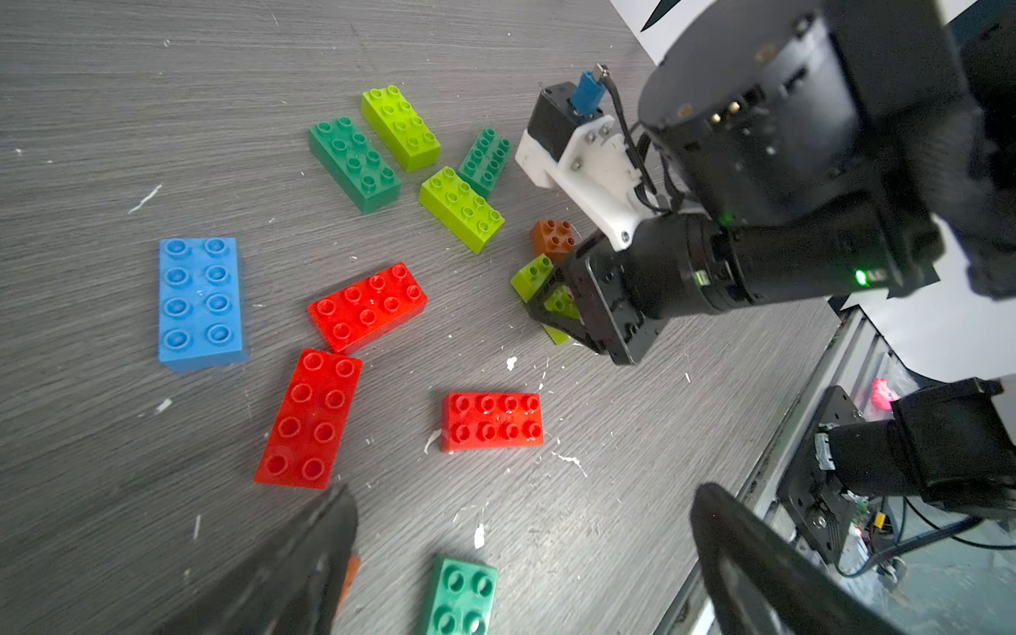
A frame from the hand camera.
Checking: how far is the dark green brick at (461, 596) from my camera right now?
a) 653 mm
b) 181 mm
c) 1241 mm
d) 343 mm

b)

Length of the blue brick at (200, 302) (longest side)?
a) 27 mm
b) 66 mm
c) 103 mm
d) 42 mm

b)

